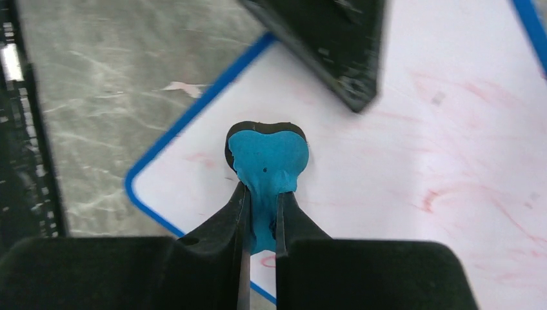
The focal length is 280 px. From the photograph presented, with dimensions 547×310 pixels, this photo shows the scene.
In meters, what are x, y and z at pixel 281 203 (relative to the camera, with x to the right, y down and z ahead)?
(0.001, 0.020, 0.112)

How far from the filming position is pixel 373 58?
108 mm

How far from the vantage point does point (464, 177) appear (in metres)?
0.15

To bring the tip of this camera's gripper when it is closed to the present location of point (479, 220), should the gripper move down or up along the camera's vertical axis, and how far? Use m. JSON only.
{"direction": "down", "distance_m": 0.020}

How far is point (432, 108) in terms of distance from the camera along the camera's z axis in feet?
0.42

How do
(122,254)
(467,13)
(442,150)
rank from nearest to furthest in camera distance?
(122,254) < (467,13) < (442,150)

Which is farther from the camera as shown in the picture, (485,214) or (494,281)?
(494,281)

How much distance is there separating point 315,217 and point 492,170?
96 mm

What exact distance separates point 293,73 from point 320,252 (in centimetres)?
10.2

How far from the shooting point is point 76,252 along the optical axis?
0.03 m

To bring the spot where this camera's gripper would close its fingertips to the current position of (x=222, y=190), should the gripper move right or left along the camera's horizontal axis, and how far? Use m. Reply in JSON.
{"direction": "left", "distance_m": 0.027}

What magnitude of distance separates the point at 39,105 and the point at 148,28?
4.53 inches

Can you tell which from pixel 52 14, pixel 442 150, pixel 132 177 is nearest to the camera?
pixel 442 150

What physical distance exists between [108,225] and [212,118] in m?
0.20

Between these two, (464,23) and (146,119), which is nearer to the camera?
(464,23)

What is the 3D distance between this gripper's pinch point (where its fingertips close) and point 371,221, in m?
0.06

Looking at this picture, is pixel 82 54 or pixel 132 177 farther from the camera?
pixel 82 54

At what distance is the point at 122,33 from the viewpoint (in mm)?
247

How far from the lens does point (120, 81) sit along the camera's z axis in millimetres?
251

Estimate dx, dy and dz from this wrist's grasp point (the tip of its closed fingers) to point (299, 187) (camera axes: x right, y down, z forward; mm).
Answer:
(17, 0, 5)

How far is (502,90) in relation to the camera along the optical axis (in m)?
0.12

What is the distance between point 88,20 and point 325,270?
299 mm

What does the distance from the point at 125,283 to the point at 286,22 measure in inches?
3.76

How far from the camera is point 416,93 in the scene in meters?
0.12

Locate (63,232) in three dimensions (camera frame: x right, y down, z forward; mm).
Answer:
(-198, 73, 255)

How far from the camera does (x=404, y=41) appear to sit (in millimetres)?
113

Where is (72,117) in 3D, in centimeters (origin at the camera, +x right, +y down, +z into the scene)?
(-18.4, -3.2, 24.7)
